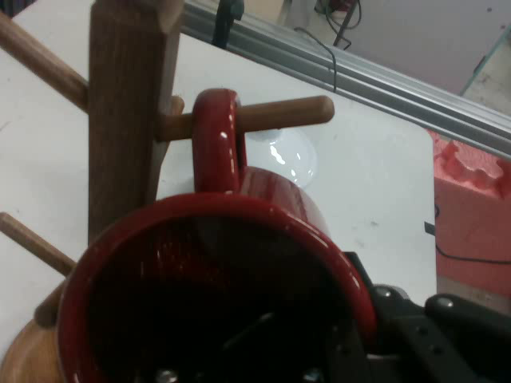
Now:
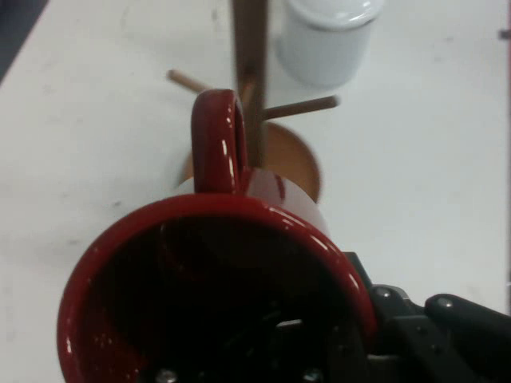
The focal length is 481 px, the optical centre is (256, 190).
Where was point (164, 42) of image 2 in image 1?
[40, 172]
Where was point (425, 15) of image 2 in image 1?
[350, 197]
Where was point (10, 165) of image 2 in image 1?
out of view
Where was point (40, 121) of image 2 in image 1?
out of view
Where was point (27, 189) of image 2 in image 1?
out of view
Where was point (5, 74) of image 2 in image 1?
out of view
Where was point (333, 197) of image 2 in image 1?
out of view
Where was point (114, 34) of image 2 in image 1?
out of view
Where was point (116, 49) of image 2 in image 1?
out of view
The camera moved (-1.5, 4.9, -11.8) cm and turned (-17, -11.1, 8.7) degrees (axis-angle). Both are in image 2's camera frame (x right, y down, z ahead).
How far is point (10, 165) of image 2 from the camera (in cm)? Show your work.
In image 1: out of view, so can't triangulate
Estimated depth: about 53.8 cm
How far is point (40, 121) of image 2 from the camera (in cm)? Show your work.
In image 1: out of view, so can't triangulate
Estimated depth: about 56.4 cm
